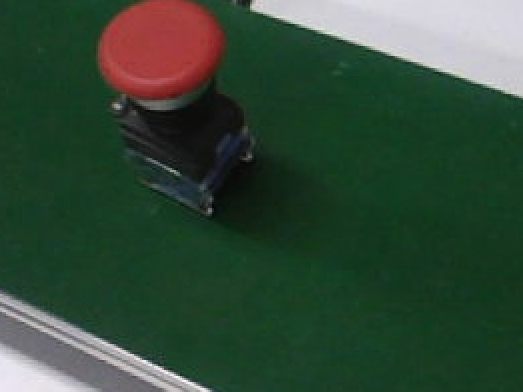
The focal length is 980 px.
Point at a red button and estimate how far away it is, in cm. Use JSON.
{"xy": [163, 47], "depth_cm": 28.2}
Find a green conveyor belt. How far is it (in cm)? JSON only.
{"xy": [433, 241], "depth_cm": 33.2}
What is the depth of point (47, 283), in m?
0.34
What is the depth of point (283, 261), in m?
0.33
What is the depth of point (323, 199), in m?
0.34
